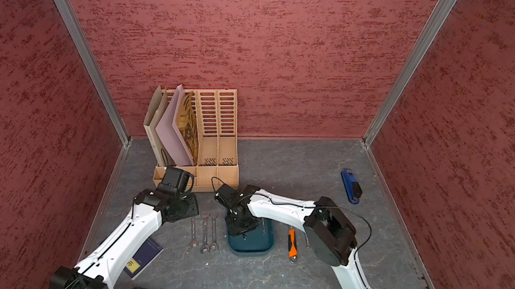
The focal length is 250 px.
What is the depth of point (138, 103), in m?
1.11
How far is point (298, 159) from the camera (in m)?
1.15
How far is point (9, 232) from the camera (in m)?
0.63
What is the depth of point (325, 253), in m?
0.54
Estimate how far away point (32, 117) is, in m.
0.70
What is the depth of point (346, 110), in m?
1.14
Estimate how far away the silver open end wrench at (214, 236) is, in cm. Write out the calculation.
Physical size ≈ 11.2 cm
Opposite edges: (214, 220), (214, 251)
Size in the image = 251 - 220 = 31 px
Distance = focal length * physical size / size in the image = 250 * 11.2 / 31 = 90.3 cm
